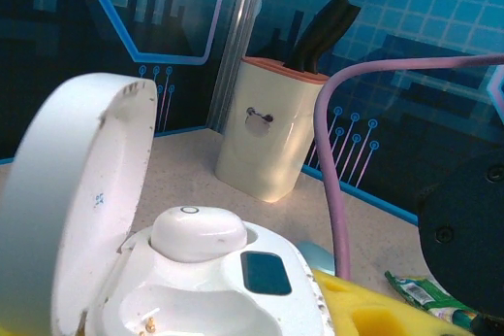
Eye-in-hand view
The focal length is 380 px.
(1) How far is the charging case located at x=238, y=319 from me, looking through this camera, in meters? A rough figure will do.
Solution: 0.06
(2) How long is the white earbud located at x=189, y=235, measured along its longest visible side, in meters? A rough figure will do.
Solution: 0.02
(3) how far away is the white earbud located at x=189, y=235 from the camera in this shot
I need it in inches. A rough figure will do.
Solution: 3
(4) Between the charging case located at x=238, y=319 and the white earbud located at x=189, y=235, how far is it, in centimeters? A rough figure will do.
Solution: 2
